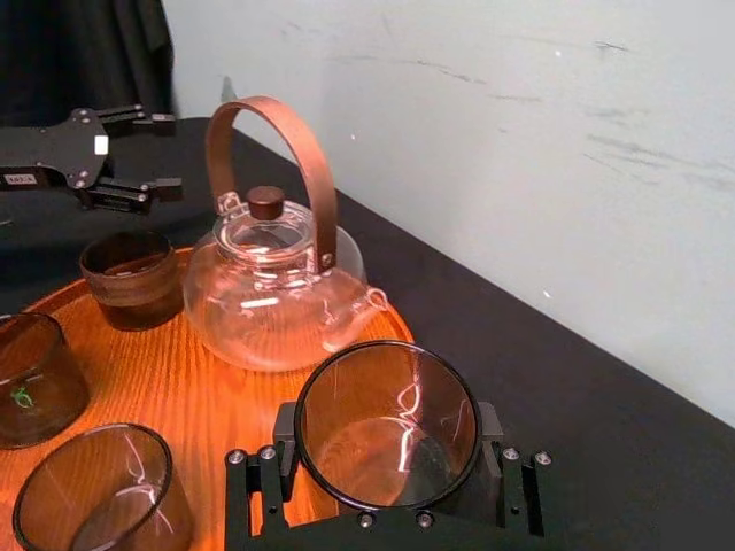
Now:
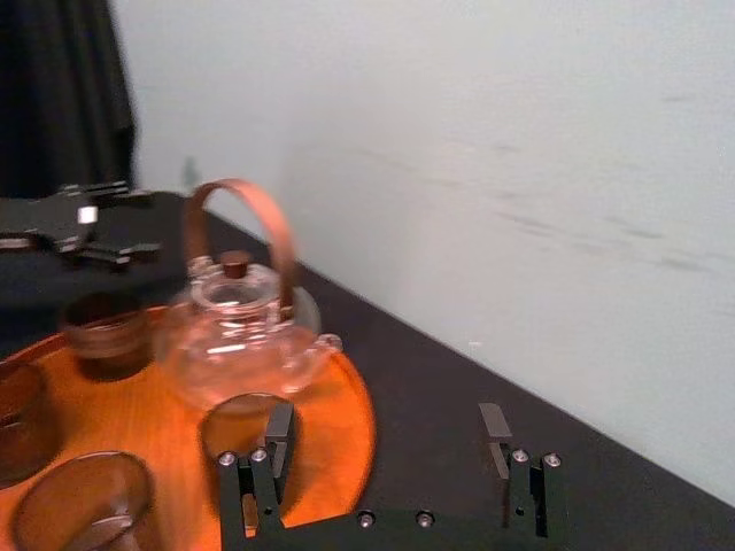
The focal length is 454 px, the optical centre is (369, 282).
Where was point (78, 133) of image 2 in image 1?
[111, 53]
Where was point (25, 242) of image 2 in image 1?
[35, 178]
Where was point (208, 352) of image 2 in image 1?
[239, 306]
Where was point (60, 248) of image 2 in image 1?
[72, 184]
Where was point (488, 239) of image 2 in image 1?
[574, 170]
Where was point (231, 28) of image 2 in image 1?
out of view
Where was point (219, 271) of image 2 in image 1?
[248, 211]
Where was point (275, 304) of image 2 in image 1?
[311, 252]
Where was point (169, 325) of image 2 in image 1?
[196, 273]
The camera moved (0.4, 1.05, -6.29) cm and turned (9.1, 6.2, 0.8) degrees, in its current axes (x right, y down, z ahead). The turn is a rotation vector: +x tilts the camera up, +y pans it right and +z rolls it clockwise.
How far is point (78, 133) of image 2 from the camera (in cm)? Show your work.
Match in image 1: (111, 53)
Lens distortion: small
Without the rotation = (111, 53) rotated by (-9.1, -6.2, -0.8) degrees = (59, 129)
Parallax in x = 59 - 78 = -19 px
Pixels from centre = 59 - 369 = -310 px
Depth = (focal length * move right - pixels from centre * move ahead) / parallax = (454 * 0.4 - (-310) * (-6.29)) / (-19) = (181.6 - 1949.9) / (-19) = -1768.3 / (-19) = 93.1 cm
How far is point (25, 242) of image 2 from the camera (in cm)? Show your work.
Match in image 1: (35, 178)
Lens distortion: small
Without the rotation = (35, 178) rotated by (-9.1, -6.2, -0.8) degrees = (-39, 251)
Parallax in x = -39 - 25 = -64 px
Pixels from centre = -39 - 369 = -408 px
Depth = (focal length * move right - pixels from centre * move ahead) / parallax = (454 * 0.4 - (-408) * (-6.29)) / (-64) = (181.6 - 2566.32) / (-64) = -2384.72 / (-64) = 37.3 cm
